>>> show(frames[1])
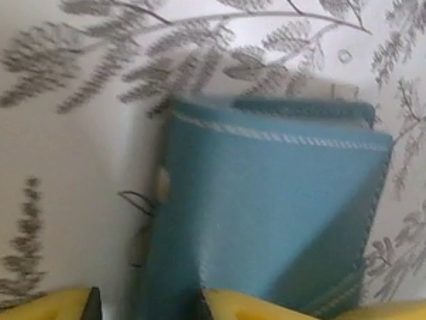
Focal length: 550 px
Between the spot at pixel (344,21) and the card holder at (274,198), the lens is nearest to the card holder at (274,198).
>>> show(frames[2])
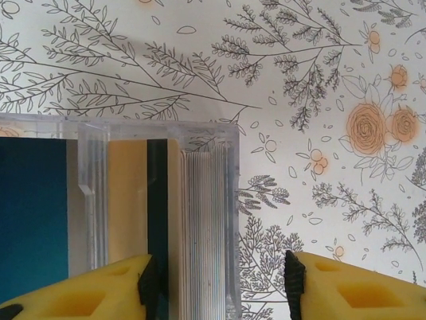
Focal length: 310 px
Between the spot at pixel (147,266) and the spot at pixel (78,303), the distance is 1.8 cm.
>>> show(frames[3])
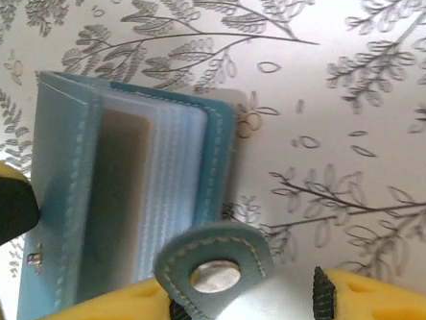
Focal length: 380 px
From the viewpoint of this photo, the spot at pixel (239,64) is 10.7 cm away.
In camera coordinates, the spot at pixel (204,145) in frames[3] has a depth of 10.2 cm.
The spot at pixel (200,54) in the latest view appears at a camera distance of 11.5 cm.
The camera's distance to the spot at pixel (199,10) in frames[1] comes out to 9.7 cm.
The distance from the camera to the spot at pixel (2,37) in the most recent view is 18.9 cm.
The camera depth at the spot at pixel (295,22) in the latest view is 9.5 cm.
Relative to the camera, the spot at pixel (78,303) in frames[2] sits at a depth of 7.2 cm.
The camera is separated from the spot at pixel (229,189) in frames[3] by 11.2 cm.
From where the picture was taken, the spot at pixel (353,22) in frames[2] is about 22.7 cm away.
